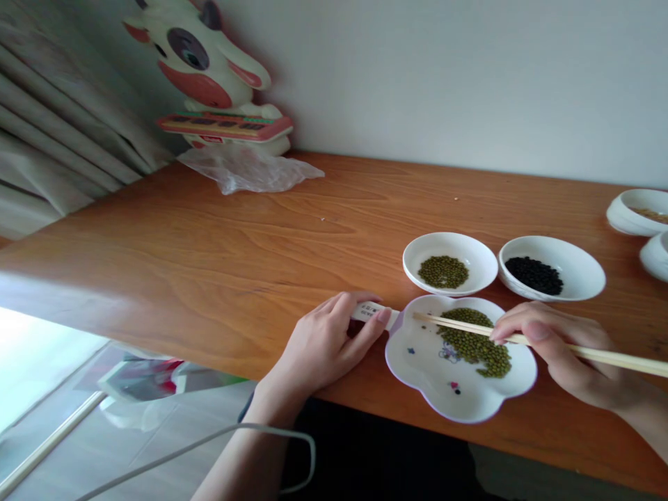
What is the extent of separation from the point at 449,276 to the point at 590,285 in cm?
16.1

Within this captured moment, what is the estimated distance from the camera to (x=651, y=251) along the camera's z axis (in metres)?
0.20

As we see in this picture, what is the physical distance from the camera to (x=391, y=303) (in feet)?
0.92

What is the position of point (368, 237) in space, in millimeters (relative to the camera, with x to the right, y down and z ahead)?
(59, -29, 365)

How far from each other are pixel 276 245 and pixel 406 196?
270 mm

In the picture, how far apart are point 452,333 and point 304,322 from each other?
17.0 cm

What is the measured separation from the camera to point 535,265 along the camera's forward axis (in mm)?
247

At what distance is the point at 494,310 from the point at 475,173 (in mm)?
423

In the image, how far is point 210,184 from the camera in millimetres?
575

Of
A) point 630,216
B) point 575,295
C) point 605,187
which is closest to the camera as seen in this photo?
point 575,295

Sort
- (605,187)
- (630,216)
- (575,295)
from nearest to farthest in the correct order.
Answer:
(575,295), (630,216), (605,187)

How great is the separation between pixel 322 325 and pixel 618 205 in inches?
19.64

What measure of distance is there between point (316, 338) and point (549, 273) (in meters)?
0.32

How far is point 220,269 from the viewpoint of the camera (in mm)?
383

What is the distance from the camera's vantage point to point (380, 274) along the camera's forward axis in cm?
31.1

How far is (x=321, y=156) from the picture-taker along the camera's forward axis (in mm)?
588

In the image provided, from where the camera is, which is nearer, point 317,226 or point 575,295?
point 575,295

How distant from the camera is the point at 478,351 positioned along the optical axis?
20.8 cm

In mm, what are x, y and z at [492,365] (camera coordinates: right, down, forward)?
(167, 166, 196)

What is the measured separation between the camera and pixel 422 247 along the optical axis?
0.28 m

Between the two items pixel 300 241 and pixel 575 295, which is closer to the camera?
pixel 575 295

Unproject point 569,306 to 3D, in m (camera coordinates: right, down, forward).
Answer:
(0.303, 0.098, 0.214)
